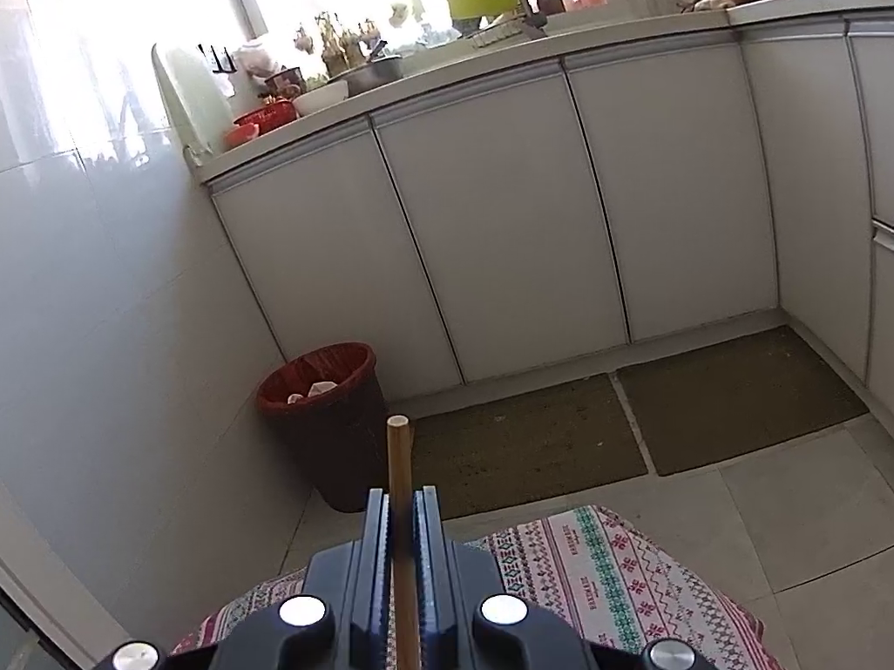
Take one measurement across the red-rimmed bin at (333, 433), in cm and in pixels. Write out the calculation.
Real size ≈ 22.8 cm
Opposite edges: (294, 458), (383, 395)
Size in pixels = sqrt((383 - 294)^2 + (458 - 395)^2) = 109 px
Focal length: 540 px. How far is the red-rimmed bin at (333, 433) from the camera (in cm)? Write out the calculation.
Distance = focal length * real size / size in pixels = 540 * 22.8 / 109 = 113.0 cm
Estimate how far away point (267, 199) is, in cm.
110.9
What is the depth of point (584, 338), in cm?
119.0
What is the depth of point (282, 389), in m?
1.17
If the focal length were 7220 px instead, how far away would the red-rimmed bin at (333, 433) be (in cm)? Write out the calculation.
Distance = focal length * real size / size in pixels = 7220 * 22.8 / 109 = 1510.2 cm
